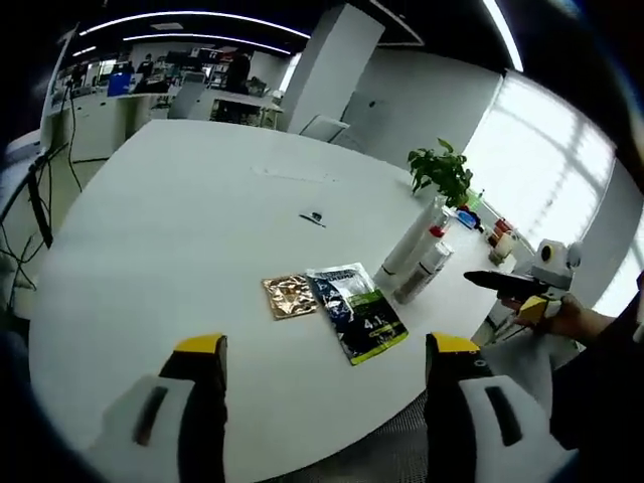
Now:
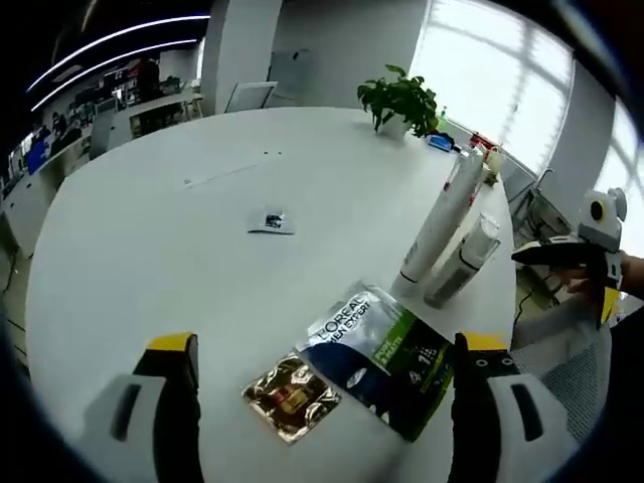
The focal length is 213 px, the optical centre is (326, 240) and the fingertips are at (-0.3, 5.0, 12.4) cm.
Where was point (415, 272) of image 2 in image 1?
[390, 266]
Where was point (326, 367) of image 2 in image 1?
[315, 290]
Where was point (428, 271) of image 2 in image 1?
[399, 267]
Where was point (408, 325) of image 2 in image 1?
[375, 297]
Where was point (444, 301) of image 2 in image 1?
[406, 296]
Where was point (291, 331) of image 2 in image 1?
[301, 266]
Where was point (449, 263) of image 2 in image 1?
[412, 265]
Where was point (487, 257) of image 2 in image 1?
[440, 266]
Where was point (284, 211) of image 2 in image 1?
[323, 214]
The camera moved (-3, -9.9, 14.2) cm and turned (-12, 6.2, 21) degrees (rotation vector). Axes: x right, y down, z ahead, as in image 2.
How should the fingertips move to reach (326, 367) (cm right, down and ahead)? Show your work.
In image 1: (315, 290)
Lens distortion: too large to triangulate
Depth by eye ~ 16.6 cm
Right of the camera ~ 0.0 cm
Down from the camera ~ 11.4 cm
From the fingertips = (right, down, depth) - fingertips = (0.0, 11.4, 16.6) - (-0.3, 5.0, 12.4) = (0.3, 6.4, 4.2) cm
Between the fingers? no
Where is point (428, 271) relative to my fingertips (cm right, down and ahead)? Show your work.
In image 1: (399, 267)
Lens distortion: small
With the camera's turn undone = (399, 267) rotated by (12, -6.2, -21) degrees = (372, 200)
Disparity in y = 200 - 271 = -71 px
Pixels from centre = 200 - 240 = -40 px
Depth = (focal length * move down - pixels from centre * move ahead) / disparity = (213 * (-9.9) - (-40) * 14.2) / (-71) = (-2108.7 - (-568)) / (-71) = -1540.7 / (-71) = 21.7 cm
Right of the camera ~ 11.4 cm
Down from the camera ~ 3.4 cm
From the fingertips = (right, down, depth) - fingertips = (11.4, 3.4, 21.7) - (-0.3, 5.0, 12.4) = (11.7, -1.6, 9.3) cm
Between the fingers? no
